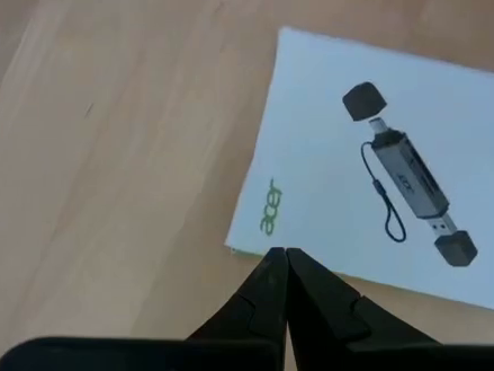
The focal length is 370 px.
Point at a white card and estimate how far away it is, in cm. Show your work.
Pixel: (476, 117)
Edges: (387, 283), (438, 61)
Span in pixels = √((438 − 387)² + (283 − 61)²) = 228 px
True span ≈ 8.4 cm
Depth = focal length × true span ÷ span in pixels = 370 × 8.4 ÷ 228 = 13.6 cm
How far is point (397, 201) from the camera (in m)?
0.131
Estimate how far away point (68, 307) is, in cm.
14.4
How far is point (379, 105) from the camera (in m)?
0.135
